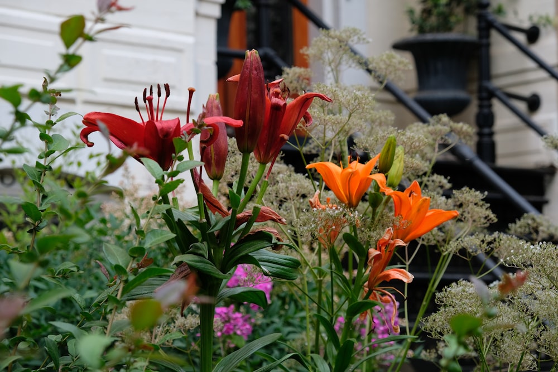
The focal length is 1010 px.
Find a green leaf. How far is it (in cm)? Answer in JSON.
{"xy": [200, 265], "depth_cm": 95.4}
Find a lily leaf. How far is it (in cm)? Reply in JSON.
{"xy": [247, 247], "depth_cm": 99.0}
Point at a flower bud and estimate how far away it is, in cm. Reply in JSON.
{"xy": [250, 102], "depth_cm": 95.6}
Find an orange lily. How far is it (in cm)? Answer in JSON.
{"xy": [383, 273], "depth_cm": 106.0}
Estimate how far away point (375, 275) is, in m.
1.070
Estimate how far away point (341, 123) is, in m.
1.245
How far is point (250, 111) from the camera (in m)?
0.958
